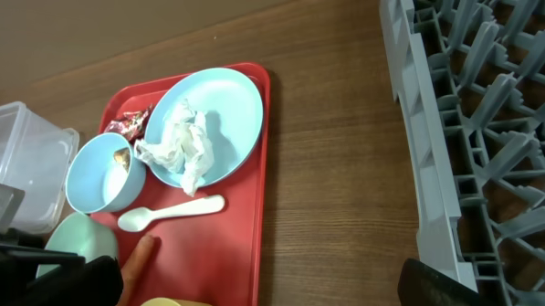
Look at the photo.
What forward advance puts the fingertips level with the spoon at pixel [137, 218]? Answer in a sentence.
The forward distance from the fingertips along the approach axis to the spoon is 26.0 cm.
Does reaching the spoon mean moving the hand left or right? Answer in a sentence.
To reach the spoon, the hand has to go left.
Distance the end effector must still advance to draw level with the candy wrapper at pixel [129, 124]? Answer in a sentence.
The axial distance from the jaws to the candy wrapper at pixel [129, 124] is 38.2 cm.
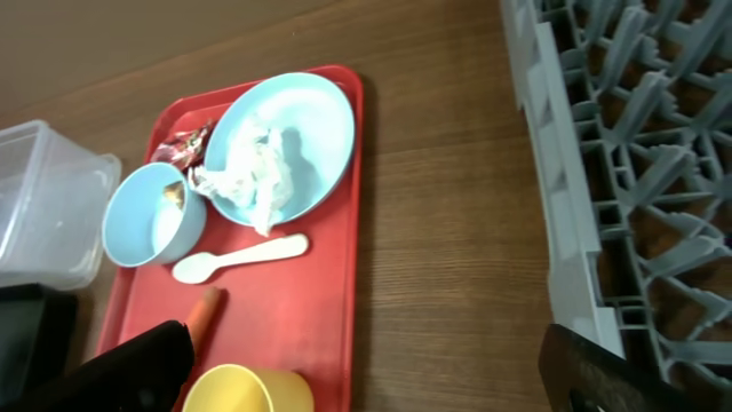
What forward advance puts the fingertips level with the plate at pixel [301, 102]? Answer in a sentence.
The forward distance from the fingertips along the approach axis to the plate is 36.8 cm.
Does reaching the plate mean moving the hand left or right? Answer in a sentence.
To reach the plate, the hand has to go left.
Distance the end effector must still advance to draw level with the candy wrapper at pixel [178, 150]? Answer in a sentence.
The axial distance from the jaws to the candy wrapper at pixel [178, 150] is 37.6 cm.
